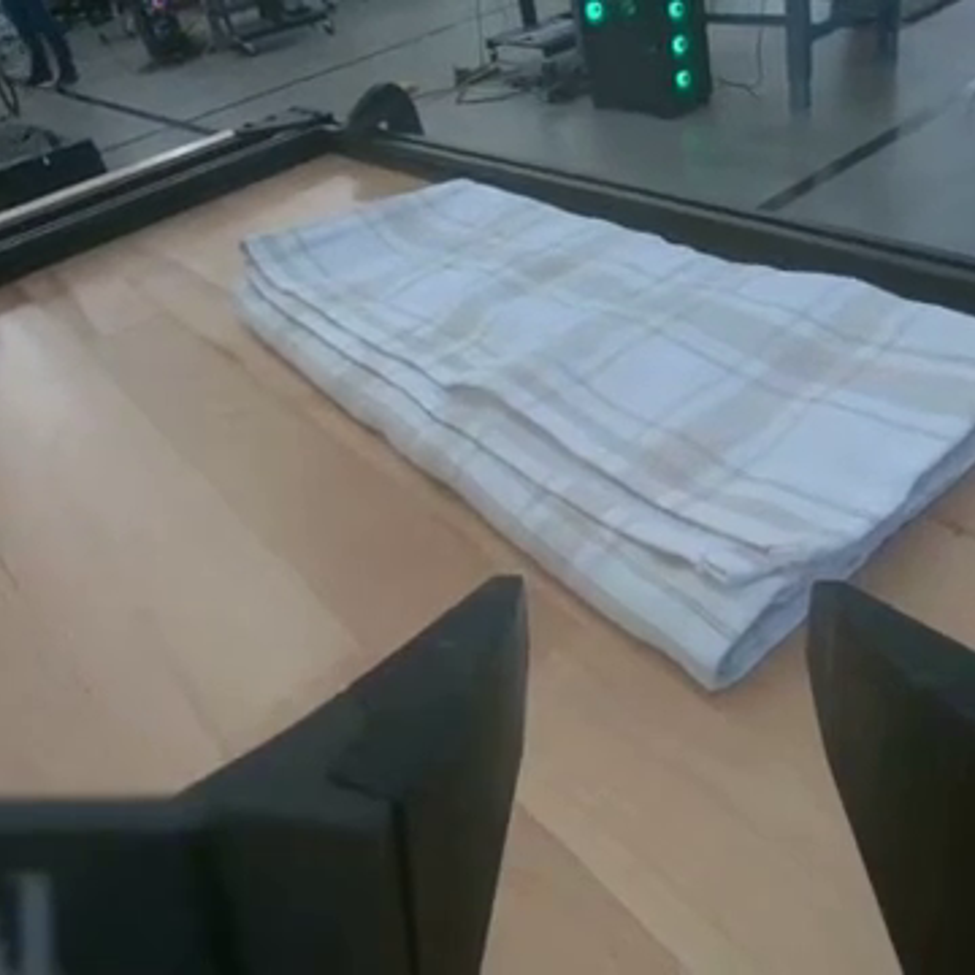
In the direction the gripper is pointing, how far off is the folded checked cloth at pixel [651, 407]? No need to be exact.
That'd be 19 cm.
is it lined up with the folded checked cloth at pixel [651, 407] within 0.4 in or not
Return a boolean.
false
